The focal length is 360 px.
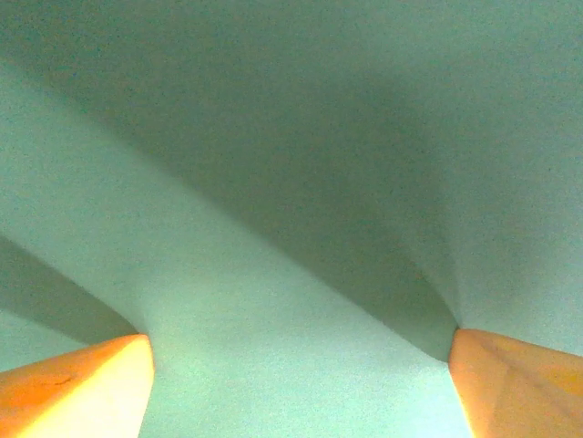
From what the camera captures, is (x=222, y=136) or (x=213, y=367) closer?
(x=222, y=136)

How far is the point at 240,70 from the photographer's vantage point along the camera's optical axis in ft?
0.227

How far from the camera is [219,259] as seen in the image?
0.084m

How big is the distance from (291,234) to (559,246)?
6.2 centimetres

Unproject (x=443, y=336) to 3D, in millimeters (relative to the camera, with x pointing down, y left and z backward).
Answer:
(30, -38, -90)

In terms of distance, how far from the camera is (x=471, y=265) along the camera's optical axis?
0.083m

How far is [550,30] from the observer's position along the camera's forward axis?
0.065 meters

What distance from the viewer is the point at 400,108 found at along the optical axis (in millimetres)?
71

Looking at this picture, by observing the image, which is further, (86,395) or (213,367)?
(213,367)

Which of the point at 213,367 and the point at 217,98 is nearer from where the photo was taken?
the point at 217,98

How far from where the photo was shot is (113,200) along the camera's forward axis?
80mm

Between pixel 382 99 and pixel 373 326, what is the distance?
0.054 m

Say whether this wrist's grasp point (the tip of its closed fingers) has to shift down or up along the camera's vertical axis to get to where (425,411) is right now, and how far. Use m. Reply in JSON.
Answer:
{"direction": "down", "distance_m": 0.020}

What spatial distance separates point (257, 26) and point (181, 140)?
0.027 metres

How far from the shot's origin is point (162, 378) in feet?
0.321

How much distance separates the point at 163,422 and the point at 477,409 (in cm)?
8.6

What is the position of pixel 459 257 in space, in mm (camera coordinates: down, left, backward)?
(9, -39, -82)

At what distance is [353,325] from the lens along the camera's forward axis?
90mm

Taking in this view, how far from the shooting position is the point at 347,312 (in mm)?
89

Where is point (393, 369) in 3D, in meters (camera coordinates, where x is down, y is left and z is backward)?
(0.040, -0.026, -0.095)

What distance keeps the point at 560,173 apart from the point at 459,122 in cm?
2.5

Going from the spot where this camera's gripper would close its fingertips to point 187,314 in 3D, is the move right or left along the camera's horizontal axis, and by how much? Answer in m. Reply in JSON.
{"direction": "left", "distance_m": 0.029}

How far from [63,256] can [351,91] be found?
0.252 feet

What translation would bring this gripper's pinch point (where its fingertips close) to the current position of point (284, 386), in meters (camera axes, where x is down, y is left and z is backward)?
(0.012, 0.005, -0.004)

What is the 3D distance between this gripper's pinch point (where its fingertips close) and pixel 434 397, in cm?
4.0
